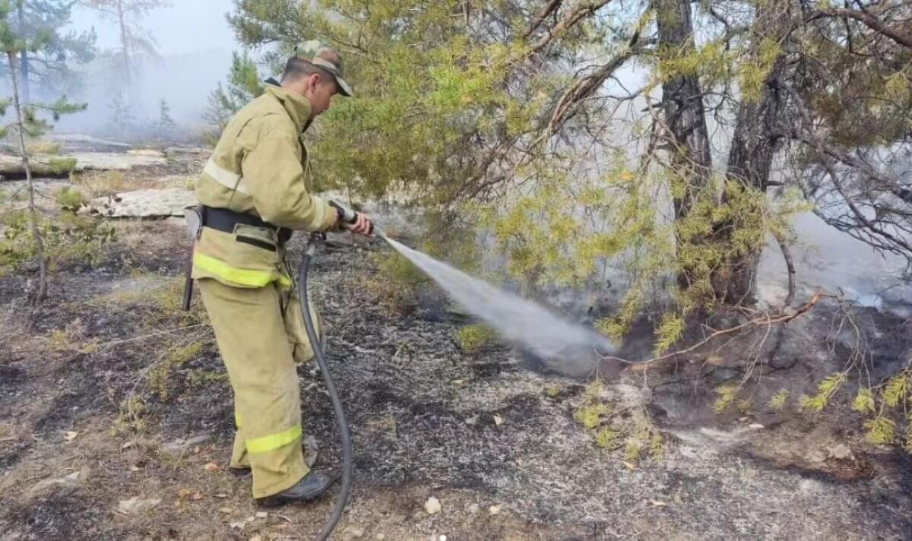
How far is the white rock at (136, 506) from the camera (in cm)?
272.7
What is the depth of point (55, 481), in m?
2.86
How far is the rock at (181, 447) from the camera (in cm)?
320.9
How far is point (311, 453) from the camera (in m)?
3.13
